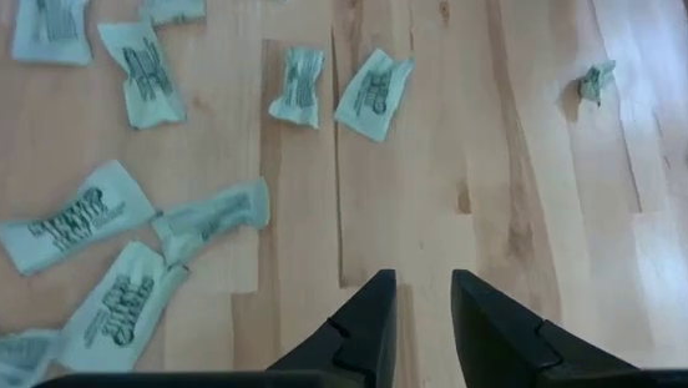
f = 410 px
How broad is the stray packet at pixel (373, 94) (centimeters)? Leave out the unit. 3.3
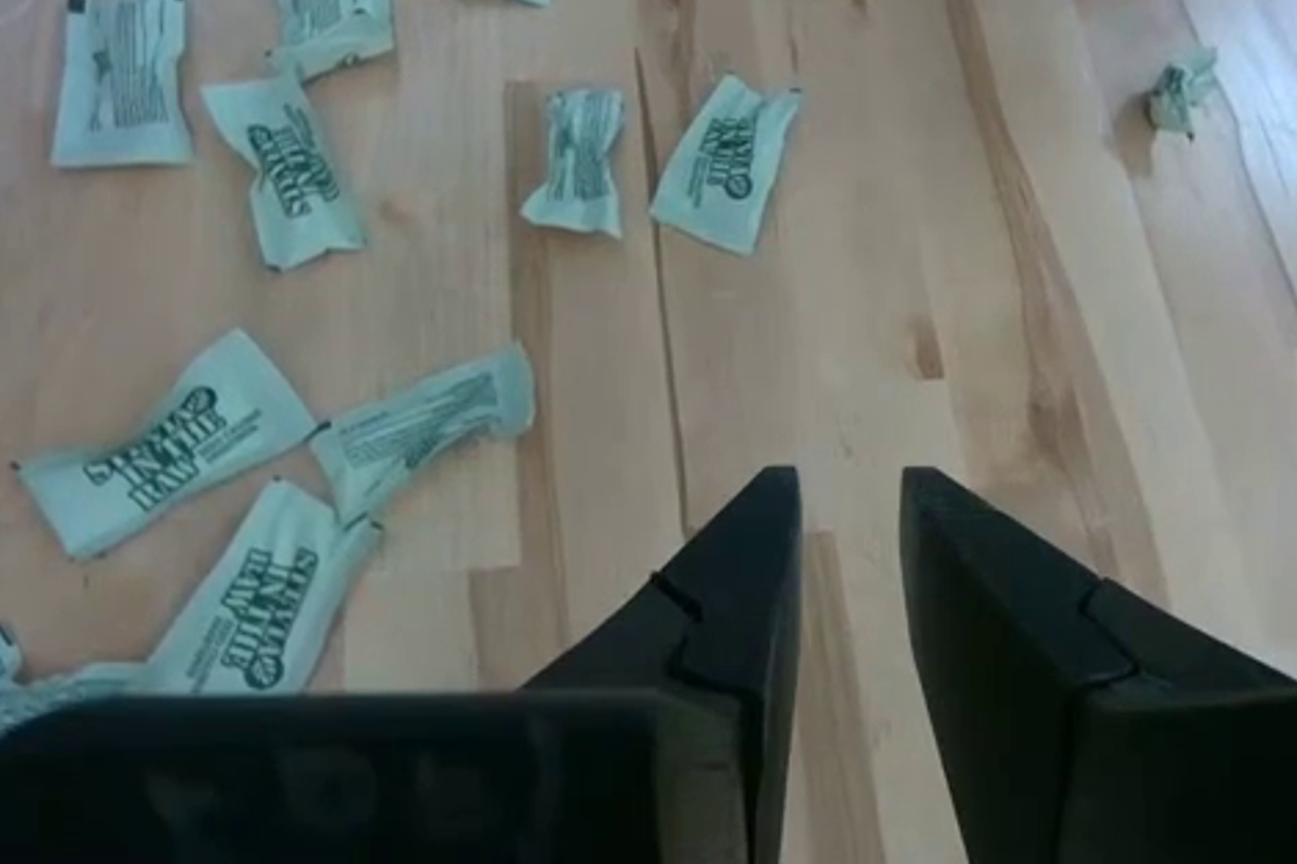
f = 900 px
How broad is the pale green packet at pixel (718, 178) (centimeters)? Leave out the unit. 3.3
